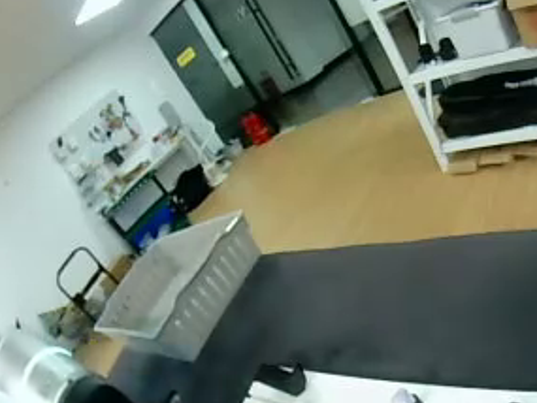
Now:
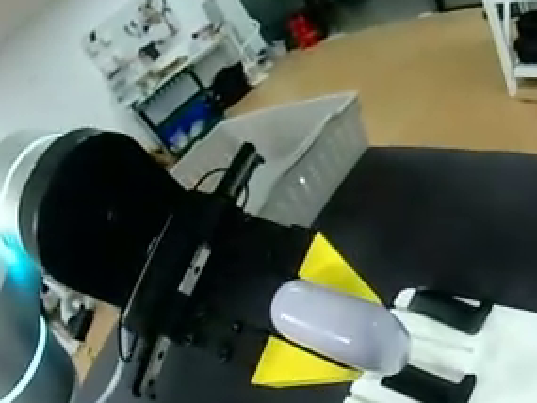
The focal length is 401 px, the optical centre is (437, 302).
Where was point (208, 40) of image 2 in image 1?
[167, 143]
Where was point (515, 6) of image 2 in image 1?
[437, 83]
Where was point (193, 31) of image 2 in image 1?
[153, 135]
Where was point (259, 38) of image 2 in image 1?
[215, 138]
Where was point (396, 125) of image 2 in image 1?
[341, 216]
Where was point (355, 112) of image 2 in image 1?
[243, 228]
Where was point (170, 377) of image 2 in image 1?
out of view
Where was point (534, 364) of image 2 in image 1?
out of view
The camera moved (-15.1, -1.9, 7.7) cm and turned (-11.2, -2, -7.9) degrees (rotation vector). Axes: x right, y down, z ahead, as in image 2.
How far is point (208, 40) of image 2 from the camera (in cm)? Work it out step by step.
In image 1: (167, 143)
Lens distortion: too large to triangulate
Depth ~ 328.2 cm
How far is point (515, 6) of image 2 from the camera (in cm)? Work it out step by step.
In image 1: (437, 83)
Lens distortion: too large to triangulate
Depth ~ 177.8 cm
